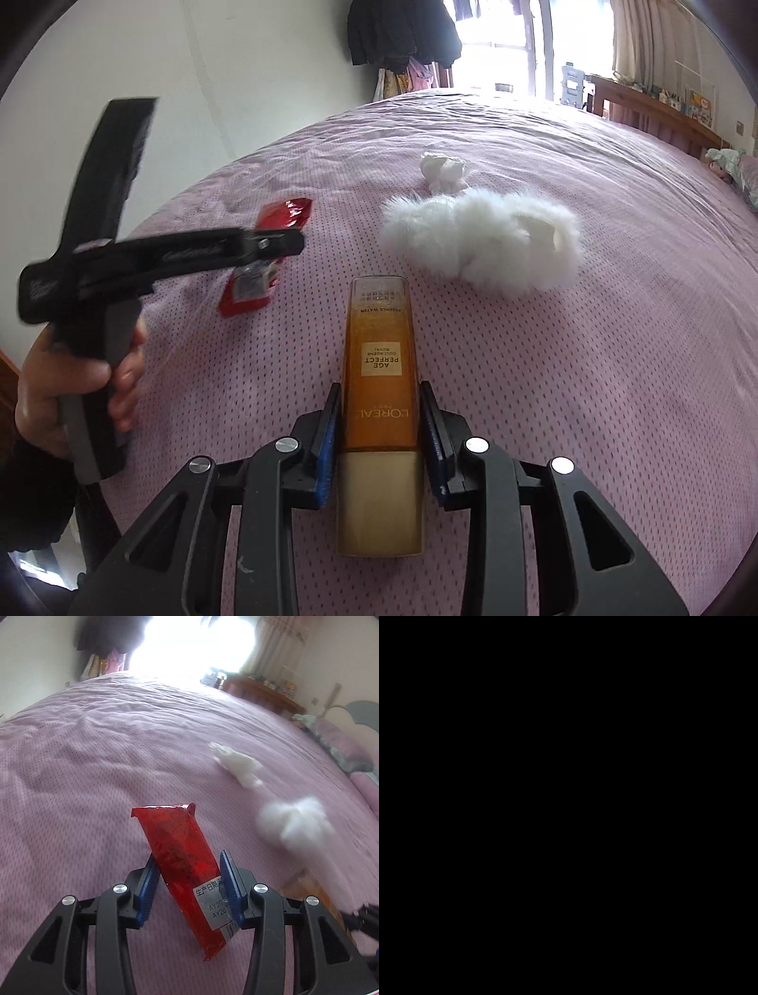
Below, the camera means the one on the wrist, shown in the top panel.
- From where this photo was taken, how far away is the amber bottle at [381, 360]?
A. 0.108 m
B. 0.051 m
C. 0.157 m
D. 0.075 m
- A.
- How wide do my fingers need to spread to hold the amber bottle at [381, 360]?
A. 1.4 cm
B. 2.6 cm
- B.
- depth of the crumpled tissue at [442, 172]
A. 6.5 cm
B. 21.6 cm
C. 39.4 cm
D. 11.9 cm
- B.
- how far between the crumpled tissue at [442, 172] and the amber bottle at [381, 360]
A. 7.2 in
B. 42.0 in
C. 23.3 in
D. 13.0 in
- A.
